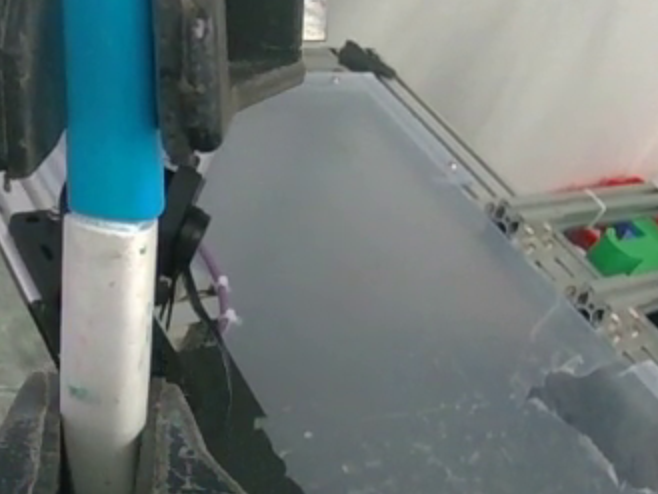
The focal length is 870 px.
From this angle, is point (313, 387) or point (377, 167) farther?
point (377, 167)

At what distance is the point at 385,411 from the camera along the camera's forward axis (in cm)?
64.1

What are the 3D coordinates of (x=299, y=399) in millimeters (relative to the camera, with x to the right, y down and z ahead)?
(-23, 107, 613)

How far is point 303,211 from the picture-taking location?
2.590 ft

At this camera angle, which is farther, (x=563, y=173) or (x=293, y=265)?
(x=563, y=173)

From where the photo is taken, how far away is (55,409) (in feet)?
0.37

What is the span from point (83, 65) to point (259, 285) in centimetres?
59.5

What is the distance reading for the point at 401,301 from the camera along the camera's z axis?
748 mm

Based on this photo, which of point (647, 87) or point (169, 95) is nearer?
point (169, 95)

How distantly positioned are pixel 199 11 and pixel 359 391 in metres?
0.57

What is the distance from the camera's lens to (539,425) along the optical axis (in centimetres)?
70.5

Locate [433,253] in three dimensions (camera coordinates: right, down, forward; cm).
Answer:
(8.9, 0.6, 82.3)

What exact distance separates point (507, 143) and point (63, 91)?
1816mm

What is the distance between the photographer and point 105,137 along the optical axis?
99mm

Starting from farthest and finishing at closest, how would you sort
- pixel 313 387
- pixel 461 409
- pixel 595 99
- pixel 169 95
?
pixel 595 99, pixel 461 409, pixel 313 387, pixel 169 95

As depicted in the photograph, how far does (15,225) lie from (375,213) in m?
0.35

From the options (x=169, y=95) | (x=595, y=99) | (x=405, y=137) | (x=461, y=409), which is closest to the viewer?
(x=169, y=95)

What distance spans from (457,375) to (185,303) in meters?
0.23

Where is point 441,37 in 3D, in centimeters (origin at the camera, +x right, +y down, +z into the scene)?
(16.6, -32.8, 143.9)

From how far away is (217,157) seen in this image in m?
0.80

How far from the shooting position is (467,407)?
0.68 meters

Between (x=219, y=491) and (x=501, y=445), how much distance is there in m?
0.60

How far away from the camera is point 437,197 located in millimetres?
899
